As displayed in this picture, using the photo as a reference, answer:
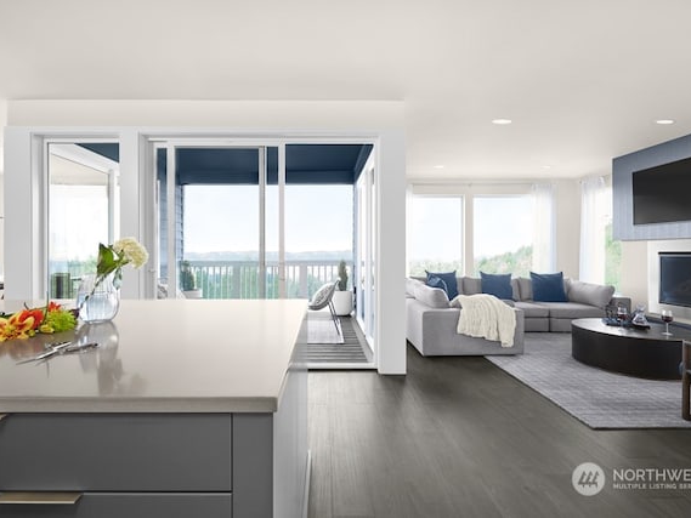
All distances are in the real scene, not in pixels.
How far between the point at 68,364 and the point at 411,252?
778 cm

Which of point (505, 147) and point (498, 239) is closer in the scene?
point (505, 147)

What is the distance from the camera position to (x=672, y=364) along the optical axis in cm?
433

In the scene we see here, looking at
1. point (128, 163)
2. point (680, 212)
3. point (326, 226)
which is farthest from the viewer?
point (326, 226)

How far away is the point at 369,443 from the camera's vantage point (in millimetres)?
2969

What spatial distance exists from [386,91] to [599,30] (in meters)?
1.70

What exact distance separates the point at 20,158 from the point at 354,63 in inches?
123

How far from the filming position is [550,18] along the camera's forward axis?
2889 millimetres

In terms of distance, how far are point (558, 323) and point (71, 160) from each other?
617cm

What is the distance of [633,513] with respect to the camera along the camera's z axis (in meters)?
2.17

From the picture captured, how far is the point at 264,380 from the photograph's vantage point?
102 centimetres

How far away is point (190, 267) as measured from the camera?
4.89 metres

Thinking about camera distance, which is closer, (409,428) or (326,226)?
(409,428)

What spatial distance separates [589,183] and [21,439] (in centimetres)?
892

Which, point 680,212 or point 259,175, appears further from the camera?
point 680,212

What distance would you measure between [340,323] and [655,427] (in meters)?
5.12

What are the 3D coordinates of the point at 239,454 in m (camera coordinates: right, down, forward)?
(-0.20, 0.36, 0.92)

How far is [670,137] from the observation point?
5979 millimetres

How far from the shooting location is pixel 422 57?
3495 millimetres

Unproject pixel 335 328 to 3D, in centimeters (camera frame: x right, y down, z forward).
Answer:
(-14, 100, 723)

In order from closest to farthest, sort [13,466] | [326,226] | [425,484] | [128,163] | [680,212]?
[13,466], [425,484], [128,163], [680,212], [326,226]

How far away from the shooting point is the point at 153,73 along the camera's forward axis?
152 inches

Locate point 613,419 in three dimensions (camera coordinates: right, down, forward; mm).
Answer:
(1788, 1068, 3326)
